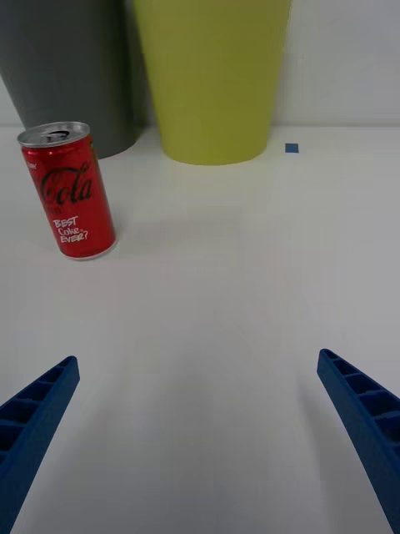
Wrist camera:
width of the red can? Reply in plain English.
Just about 4.8cm.

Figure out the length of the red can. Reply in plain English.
It comes to about 10.9cm.

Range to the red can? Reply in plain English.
Maybe 24.2cm.

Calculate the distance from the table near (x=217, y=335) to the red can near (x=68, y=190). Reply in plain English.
It comes to 15.1cm.

